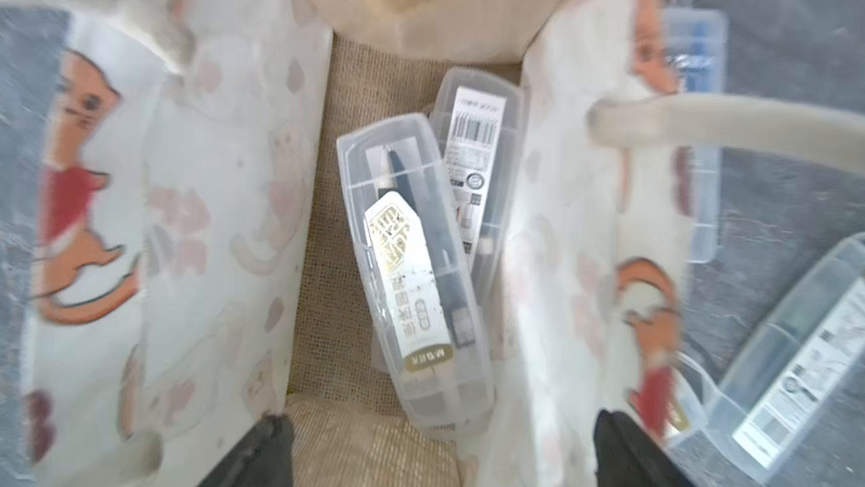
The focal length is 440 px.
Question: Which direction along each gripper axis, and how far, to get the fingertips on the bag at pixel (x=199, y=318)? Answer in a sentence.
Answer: The gripper should go 9 cm left, 3 cm down and 6 cm forward.

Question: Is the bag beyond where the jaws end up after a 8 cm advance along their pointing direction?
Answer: no

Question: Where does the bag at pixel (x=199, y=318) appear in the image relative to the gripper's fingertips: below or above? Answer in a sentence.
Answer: In the image, the bag at pixel (x=199, y=318) is above the gripper's fingertips.

